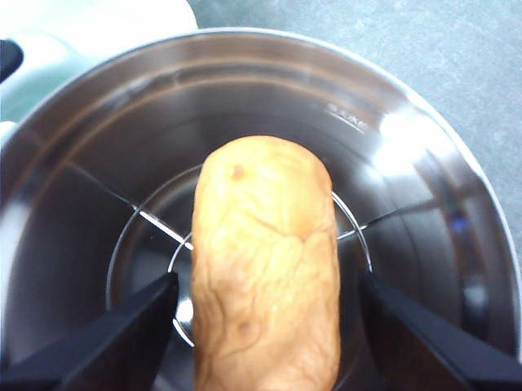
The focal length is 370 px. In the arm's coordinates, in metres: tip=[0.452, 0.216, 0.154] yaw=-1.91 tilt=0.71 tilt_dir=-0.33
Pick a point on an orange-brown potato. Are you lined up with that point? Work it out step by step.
Orange-brown potato: at (266, 261)
Going straight down, the gripper lands at: (270, 282)
Error right in the picture ≈ -0.001 m
Error up in the picture ≈ 0.004 m
Picture right, in the arm's axes = (cos(yaw), sin(yaw)) = (cos(-1.91), sin(-1.91)) = (-0.333, -0.943)
Picture up, in the arm's axes = (-sin(yaw), cos(yaw)) = (0.943, -0.333)
Move = error right * picture right + error up * picture up = -0.001 * (-0.333, -0.943) + 0.004 * (0.943, -0.333) = (0.004, 0.000) m
Goal = tip + move = (0.452, 0.216) + (0.004, 0.000) = (0.456, 0.216) m
Distance to move = sqrt(0.004^2 + 0.000^2) = 0.004 m
Lined up (within 0.02 m)? 0.004 < 0.02, so yes
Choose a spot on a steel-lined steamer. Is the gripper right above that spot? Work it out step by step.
Steel-lined steamer: at (391, 107)
Going straight down, the gripper lands at: (270, 282)
Error right in the picture ≈ 0.036 m
Error up in the picture ≈ 0.050 m
Picture right, in the arm's axes = (cos(yaw), sin(yaw)) = (cos(-1.91), sin(-1.91)) = (-0.333, -0.943)
Picture up, in the arm's axes = (-sin(yaw), cos(yaw)) = (0.943, -0.333)
Move = error right * picture right + error up * picture up = 0.036 * (-0.333, -0.943) + 0.050 * (0.943, -0.333) = (0.035, -0.051) m
Goal = tip + move = (0.452, 0.216) + (0.035, -0.051) = (0.487, 0.165) m
Distance to move = sqrt(0.035^2 + (-0.051)^2) = 0.062 m
Lined up (within 0.02 m)? 0.062 >= 0.02, so no
